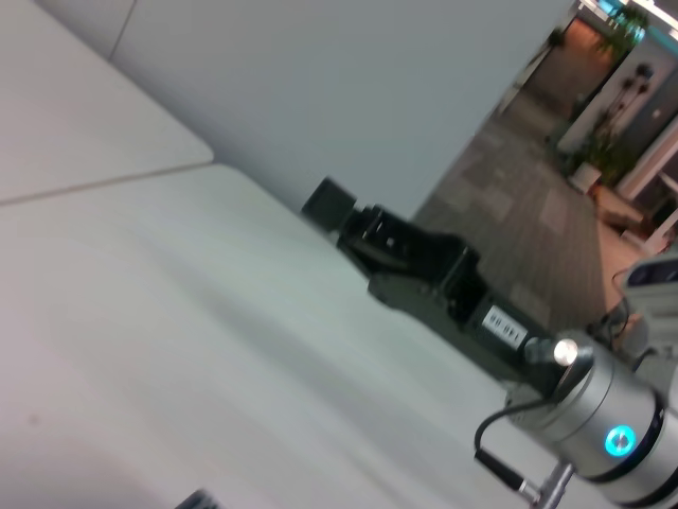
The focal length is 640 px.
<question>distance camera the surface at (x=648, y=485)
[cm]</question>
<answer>30 centimeters</answer>
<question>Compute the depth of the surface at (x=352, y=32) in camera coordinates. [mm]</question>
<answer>621 millimeters</answer>
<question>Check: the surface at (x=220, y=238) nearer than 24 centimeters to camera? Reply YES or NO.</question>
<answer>NO</answer>
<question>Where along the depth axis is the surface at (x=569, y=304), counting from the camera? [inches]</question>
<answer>126 inches</answer>
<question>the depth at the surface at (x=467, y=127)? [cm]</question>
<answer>61 centimeters</answer>
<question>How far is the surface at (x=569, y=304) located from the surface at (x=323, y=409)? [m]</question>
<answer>3.01 meters</answer>
